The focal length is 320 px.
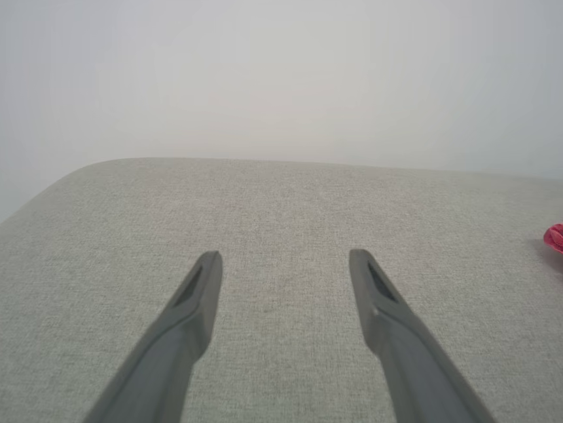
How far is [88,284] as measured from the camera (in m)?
0.266

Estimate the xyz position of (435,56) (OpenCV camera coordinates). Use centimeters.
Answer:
(29.1, -29.2, 58.3)

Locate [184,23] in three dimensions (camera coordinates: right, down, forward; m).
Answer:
(-0.172, -0.336, 0.563)

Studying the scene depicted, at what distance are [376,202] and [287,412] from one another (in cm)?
24.3

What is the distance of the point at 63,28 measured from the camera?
0.574 meters

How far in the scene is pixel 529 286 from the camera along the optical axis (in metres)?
0.260

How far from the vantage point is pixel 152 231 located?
1.067 feet

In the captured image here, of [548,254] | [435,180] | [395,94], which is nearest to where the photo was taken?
[548,254]

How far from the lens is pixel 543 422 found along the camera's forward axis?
0.182 m

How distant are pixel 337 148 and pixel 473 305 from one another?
49.0cm

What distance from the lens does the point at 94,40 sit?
0.585 meters

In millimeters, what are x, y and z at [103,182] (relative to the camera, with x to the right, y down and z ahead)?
(-237, -38, 428)

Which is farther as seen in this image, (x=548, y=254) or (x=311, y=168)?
(x=311, y=168)

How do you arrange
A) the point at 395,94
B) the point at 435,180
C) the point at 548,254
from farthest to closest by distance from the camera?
the point at 395,94 → the point at 435,180 → the point at 548,254

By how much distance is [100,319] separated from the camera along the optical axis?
9.28 inches

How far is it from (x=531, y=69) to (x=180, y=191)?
2.260 ft

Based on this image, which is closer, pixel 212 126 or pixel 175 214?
pixel 175 214

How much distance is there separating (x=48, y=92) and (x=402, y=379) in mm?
802

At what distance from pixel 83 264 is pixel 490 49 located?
2.385 ft

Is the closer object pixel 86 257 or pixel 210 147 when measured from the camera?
pixel 86 257

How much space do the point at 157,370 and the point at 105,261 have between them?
0.261m

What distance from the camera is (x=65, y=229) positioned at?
33.8 cm

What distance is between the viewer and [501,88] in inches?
24.05
